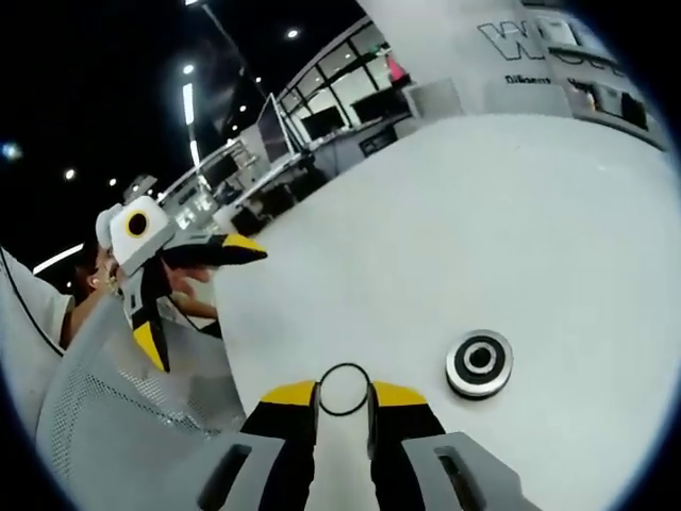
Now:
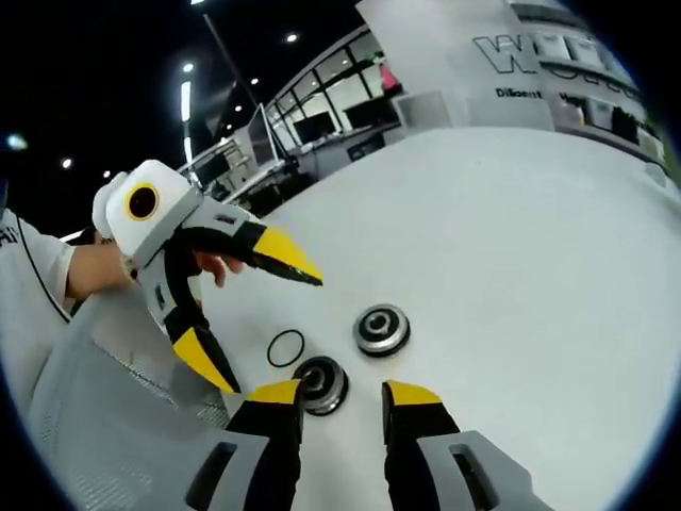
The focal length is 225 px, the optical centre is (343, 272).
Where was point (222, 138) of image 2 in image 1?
[229, 140]
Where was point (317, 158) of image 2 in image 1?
[328, 153]
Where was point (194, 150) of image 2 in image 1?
[201, 153]
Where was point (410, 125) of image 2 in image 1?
[422, 115]
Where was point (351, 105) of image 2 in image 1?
[358, 99]
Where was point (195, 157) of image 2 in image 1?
[202, 159]
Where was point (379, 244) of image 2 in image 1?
[439, 245]
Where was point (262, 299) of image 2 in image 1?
[296, 318]
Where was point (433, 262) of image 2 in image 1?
[511, 268]
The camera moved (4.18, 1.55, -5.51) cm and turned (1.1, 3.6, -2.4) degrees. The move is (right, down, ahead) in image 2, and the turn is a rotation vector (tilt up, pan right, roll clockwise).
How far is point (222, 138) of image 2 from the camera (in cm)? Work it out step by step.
Match in image 1: (229, 140)
Lens distortion: too large to triangulate
Depth by eye ≈ 428.7 cm
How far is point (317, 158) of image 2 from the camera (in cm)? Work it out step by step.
Match in image 1: (328, 153)
Lens distortion: too large to triangulate
Depth by eye ≈ 217.2 cm
